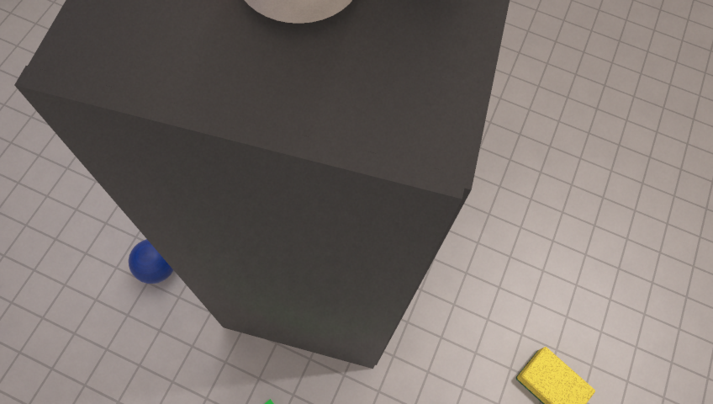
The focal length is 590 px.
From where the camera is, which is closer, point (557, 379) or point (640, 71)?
point (557, 379)

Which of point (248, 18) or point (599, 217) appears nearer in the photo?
point (248, 18)

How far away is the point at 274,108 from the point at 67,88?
0.10 meters

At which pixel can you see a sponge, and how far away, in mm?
(553, 380), 829 mm

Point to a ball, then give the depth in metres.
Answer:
(148, 263), 0.839 metres

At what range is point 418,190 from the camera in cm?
28.5

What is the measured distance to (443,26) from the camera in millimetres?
321

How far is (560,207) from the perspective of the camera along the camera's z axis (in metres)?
0.97

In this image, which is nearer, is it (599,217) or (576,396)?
(576,396)

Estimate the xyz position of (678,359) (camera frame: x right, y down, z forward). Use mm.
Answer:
(481, 235, 881)

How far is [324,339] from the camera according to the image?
0.74m

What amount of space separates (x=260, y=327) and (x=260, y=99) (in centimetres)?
53.9

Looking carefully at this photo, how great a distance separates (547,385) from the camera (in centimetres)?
82.6

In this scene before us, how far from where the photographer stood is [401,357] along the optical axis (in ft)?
2.84

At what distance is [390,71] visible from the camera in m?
0.31

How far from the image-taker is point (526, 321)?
89.4cm

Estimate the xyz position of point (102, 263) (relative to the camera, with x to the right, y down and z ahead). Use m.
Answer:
(-0.387, 0.094, 0.901)

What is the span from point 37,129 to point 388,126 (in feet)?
2.91

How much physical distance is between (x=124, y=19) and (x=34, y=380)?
2.317 feet
